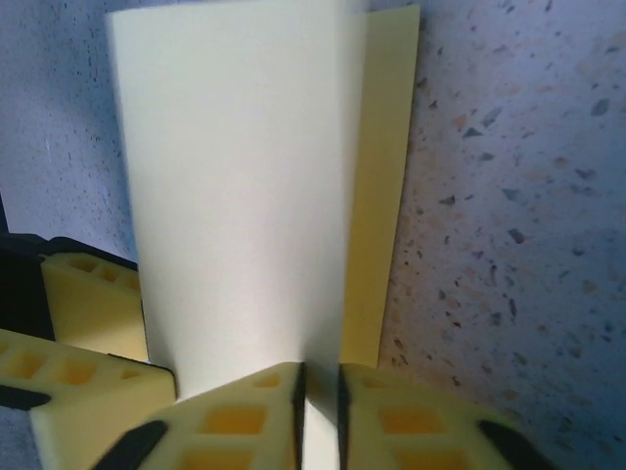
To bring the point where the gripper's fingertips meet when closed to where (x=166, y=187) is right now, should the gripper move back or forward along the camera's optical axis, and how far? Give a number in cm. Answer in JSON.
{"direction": "forward", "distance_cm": 2.3}

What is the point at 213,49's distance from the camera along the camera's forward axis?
9.3cm

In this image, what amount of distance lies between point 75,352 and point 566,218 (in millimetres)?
129

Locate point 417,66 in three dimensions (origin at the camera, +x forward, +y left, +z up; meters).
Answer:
(0.073, -0.020, 0.033)

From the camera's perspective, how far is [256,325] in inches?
4.15

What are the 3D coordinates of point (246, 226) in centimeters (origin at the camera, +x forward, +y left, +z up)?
(10.1, 1.8, 0.3)

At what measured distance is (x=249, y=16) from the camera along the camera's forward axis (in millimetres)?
86

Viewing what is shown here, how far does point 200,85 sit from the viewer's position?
0.099m

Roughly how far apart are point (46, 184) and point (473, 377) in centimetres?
36.6

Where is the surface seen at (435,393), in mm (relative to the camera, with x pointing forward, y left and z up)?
(72, -23, -29)

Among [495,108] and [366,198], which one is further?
[366,198]

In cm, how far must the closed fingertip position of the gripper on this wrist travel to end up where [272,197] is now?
4.6

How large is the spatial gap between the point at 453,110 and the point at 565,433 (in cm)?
6.2

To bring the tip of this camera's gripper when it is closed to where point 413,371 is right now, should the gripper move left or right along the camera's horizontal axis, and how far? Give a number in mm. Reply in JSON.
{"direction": "right", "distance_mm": 22}

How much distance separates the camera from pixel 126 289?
0.496 ft

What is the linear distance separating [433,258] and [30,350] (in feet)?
0.370

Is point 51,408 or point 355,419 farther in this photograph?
point 51,408

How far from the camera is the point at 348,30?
79 millimetres

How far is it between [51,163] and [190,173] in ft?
0.843

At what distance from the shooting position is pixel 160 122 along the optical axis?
0.112m

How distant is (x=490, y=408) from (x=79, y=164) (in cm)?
26.2

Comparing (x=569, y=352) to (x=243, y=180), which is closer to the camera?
(x=569, y=352)

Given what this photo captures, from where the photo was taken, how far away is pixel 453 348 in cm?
8.0

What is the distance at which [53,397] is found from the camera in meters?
0.096

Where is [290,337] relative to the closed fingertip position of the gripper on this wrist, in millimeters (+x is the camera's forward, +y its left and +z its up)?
(6, 7, 9)
